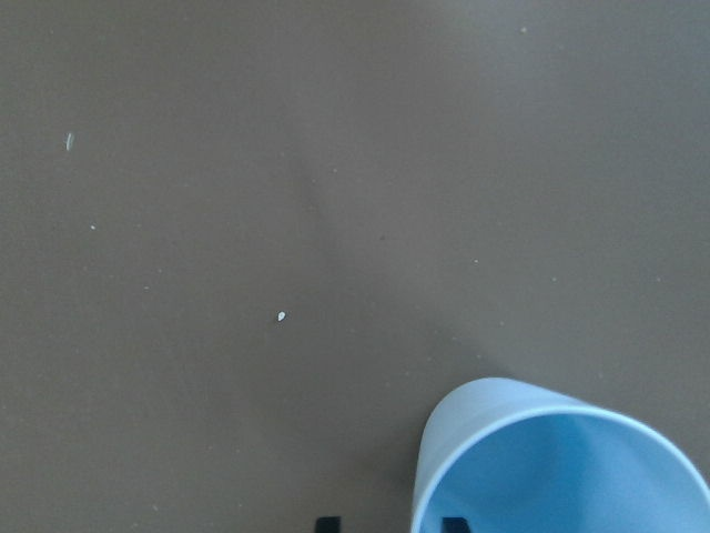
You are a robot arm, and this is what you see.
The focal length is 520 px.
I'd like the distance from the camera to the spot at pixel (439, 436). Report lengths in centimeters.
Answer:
18.6
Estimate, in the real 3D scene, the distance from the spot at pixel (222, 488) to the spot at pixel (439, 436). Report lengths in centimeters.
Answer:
9.7
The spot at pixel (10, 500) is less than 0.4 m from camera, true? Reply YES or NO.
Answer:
YES.
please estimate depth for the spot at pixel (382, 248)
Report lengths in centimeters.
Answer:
21.7
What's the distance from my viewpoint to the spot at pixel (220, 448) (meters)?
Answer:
0.217
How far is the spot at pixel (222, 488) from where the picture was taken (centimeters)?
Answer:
21.7
